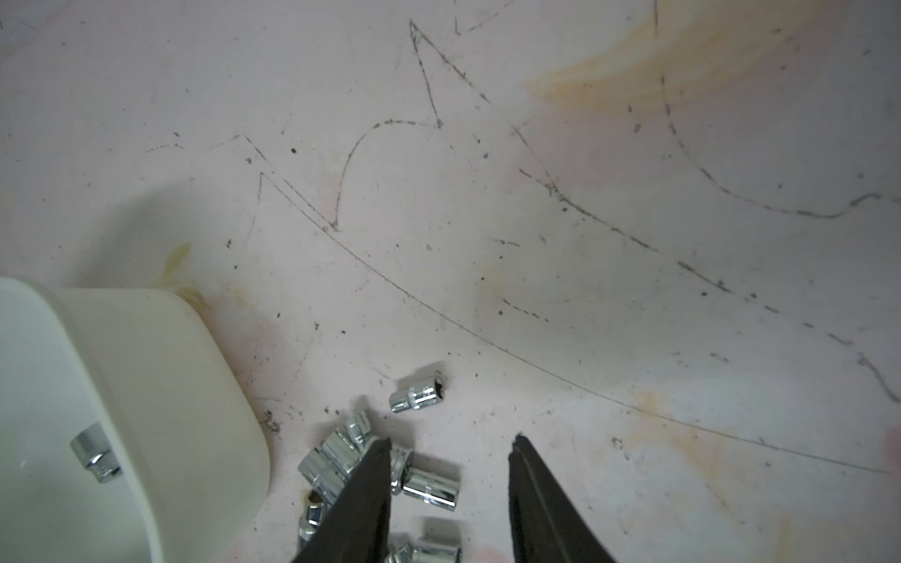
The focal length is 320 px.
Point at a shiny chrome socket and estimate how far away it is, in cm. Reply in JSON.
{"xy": [423, 393], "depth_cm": 15.2}
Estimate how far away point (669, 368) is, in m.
0.13
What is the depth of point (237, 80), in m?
0.18
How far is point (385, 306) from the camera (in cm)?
16.0
